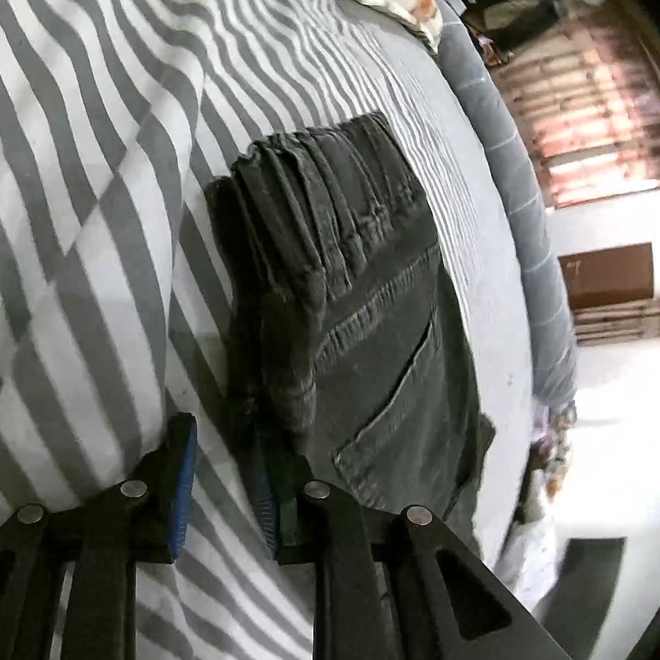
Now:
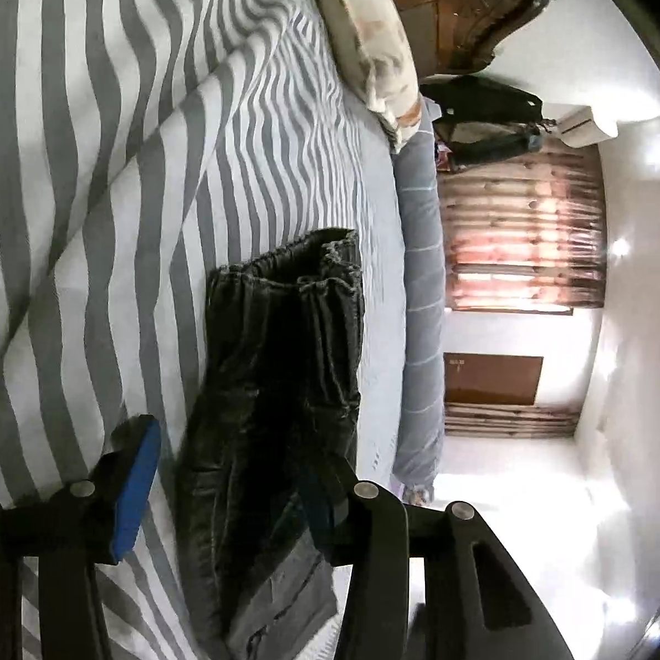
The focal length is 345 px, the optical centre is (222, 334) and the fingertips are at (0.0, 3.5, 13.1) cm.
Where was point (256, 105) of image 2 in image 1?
[221, 31]
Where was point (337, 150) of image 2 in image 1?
[348, 51]
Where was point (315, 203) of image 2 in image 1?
[334, 100]
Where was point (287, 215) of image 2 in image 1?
[295, 115]
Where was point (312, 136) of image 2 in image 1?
[304, 41]
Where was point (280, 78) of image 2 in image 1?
[241, 2]
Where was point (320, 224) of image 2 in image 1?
[346, 117]
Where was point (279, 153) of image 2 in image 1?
[267, 64]
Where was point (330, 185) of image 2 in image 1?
[349, 83]
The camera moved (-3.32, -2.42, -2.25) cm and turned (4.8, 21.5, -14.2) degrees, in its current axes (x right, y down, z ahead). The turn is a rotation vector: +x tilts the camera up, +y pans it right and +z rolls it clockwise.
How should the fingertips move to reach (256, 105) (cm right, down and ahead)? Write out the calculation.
Match in image 1: (221, 31)
Lens distortion: too large to triangulate
Depth by eye ~ 15.5 cm
Right of the camera ~ 1.8 cm
Down from the camera ~ -12.3 cm
Offset = (right, down, depth) - fingertips = (1.8, -12.3, 15.5) - (0.0, 3.5, 13.1) = (1.8, -15.8, 2.4) cm
Is that point where the fingertips would close? no
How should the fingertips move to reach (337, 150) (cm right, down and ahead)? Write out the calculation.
Match in image 1: (348, 51)
Lens distortion: too large to triangulate
Depth by eye ~ 26.8 cm
Right of the camera ~ 10.5 cm
Down from the camera ~ -16.7 cm
Offset = (right, down, depth) - fingertips = (10.5, -16.7, 26.8) - (0.0, 3.5, 13.1) = (10.5, -20.2, 13.7) cm
Is that point where the fingertips would close? no
